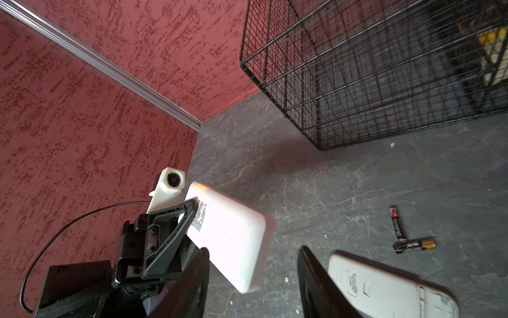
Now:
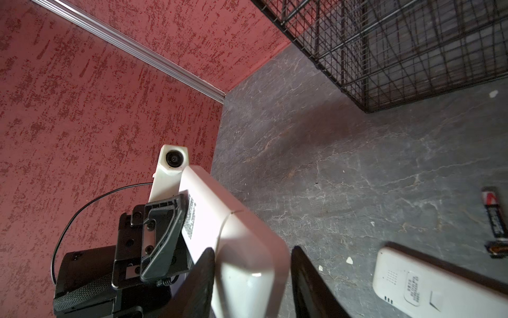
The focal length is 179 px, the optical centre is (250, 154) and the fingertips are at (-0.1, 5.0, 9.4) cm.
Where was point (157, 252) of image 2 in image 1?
[164, 248]
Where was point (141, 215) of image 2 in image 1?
[145, 222]
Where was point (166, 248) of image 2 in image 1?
[173, 244]
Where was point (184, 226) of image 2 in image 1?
[191, 224]
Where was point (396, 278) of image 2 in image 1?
[341, 277]
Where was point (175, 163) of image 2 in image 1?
[174, 183]
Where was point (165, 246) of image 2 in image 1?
[172, 242]
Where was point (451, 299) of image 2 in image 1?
[376, 287]
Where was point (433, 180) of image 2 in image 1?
[363, 201]
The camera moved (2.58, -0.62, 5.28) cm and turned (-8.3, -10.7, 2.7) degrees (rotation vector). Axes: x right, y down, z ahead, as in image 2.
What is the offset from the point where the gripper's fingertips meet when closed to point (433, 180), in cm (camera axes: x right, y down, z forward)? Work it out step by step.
Same point in image 1: (363, 201)
Lens distortion: small
Without the rotation = (363, 201) rotated by (8.3, 10.7, -2.7) degrees = (414, 172)
Disparity in x = 414 - 433 = -19 px
Pixels from centre = 414 - 250 = 164 px
Depth = (focal length * move right - pixels from centre * move ahead) / disparity = (179 * 2.58 - 164 * 5.28) / (-19) = (461.82 - 865.92) / (-19) = -404.1 / (-19) = 21.3 cm
Right of the camera ~ 21.9 cm
Down from the camera ~ 2.9 cm
From the fingertips = (right, down, depth) - fingertips = (21.9, 2.9, 21.3) - (-0.1, 5.0, 9.4) = (22.0, -2.1, 11.9) cm
Between the fingers? no
